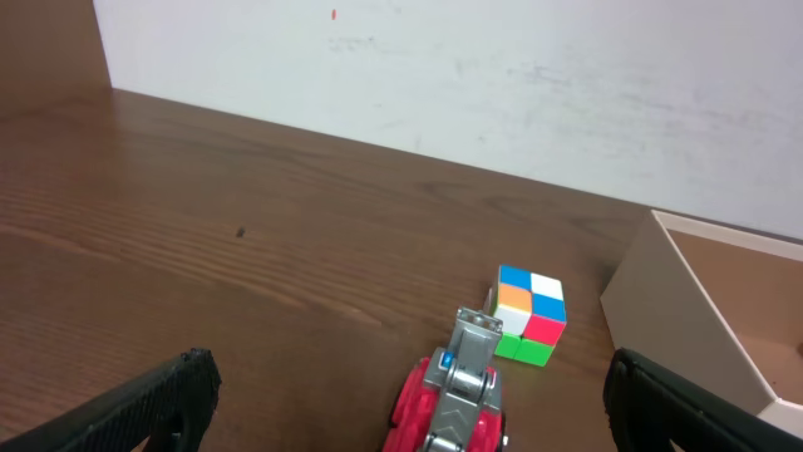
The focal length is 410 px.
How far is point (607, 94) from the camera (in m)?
0.529
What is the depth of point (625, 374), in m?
0.084
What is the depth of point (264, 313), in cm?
31.0
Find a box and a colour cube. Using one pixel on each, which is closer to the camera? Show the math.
Box: at (704, 294), depth: about 24.6 cm
Colour cube: at (525, 295), depth: about 29.7 cm
Comparison: 24.6 < 29.7
Closer: box
